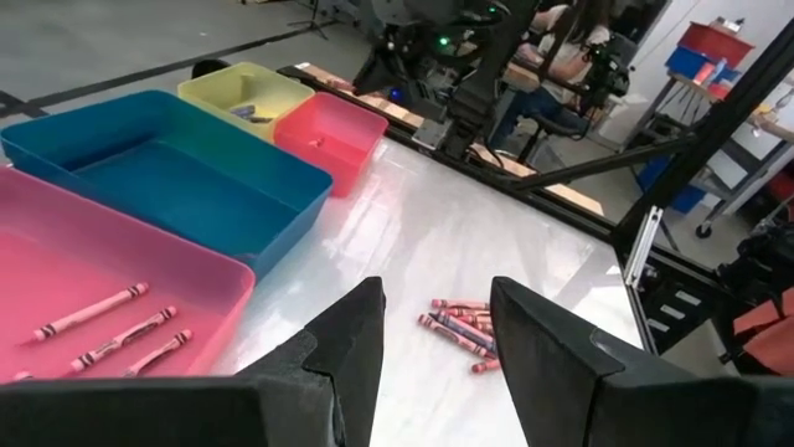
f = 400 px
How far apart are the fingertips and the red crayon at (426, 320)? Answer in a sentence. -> Measured at the fingertips, my distance to the red crayon at (426, 320) is 13.5 inches.
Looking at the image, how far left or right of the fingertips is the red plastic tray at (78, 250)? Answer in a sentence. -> The lateral offset of the red plastic tray at (78, 250) from the gripper fingertips is 11.6 inches left.
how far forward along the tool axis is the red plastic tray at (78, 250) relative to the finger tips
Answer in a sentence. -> The axial distance from the jaws to the red plastic tray at (78, 250) is 8.8 inches.
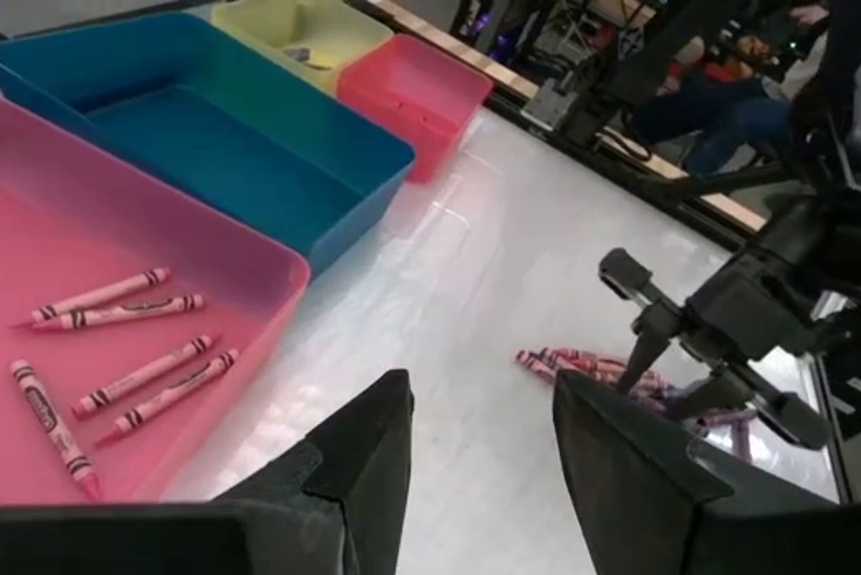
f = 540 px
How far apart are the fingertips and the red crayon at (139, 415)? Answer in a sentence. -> Measured at the fingertips, my distance to the red crayon at (139, 415) is 9.7 inches.
